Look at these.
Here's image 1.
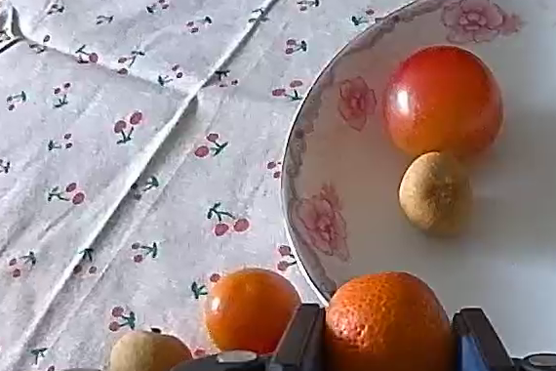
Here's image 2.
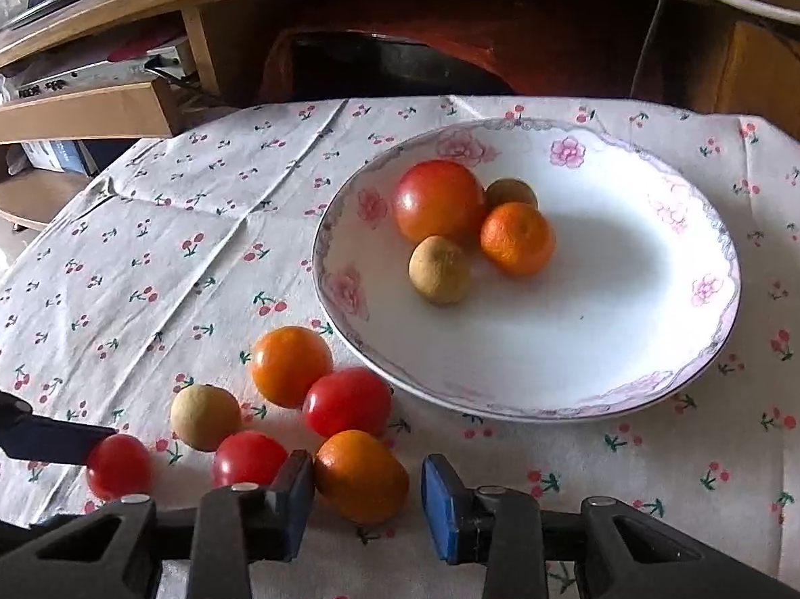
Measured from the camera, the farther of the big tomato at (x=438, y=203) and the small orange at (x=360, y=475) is the big tomato.
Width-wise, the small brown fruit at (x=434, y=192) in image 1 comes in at 2.4 cm.
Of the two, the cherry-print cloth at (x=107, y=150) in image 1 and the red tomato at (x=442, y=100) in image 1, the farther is the cherry-print cloth.
